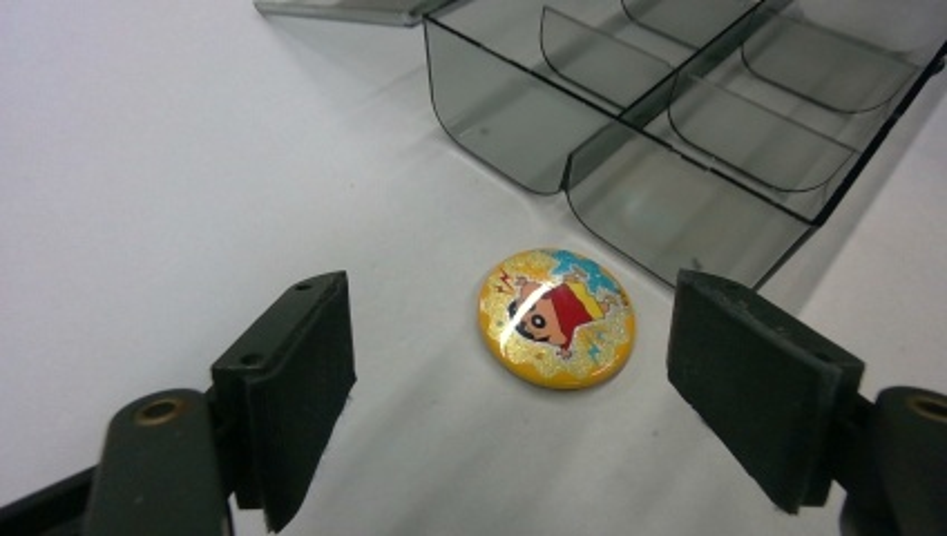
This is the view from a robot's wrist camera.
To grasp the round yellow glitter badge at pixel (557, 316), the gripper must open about 4 centimetres.
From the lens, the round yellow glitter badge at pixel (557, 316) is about 13 centimetres away.
